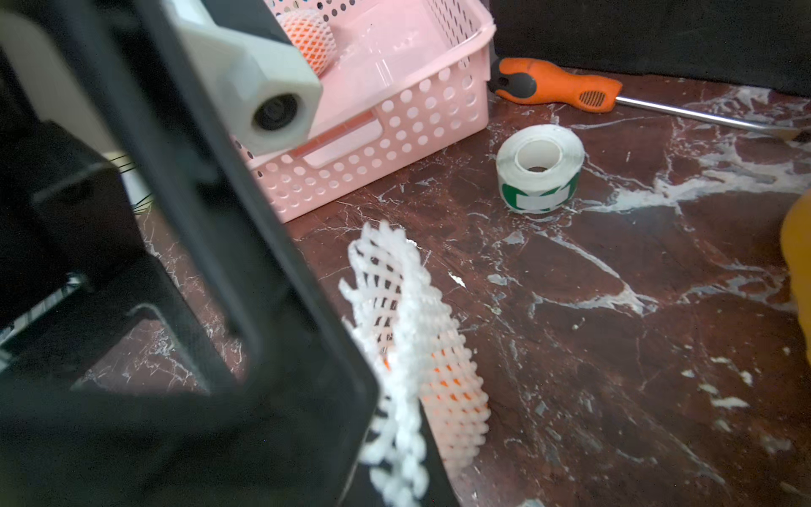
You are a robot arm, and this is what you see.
**Question:** Which gripper side, left or right, should face the tape roll for a sideways push, as the camera sees it? Format: JSON
**Answer:** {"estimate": "right"}

**Question:** To tow the tape roll closer to the centre of the photo, which side of it should the rope be tied to, right or left? Format: JSON
**Answer:** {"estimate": "left"}

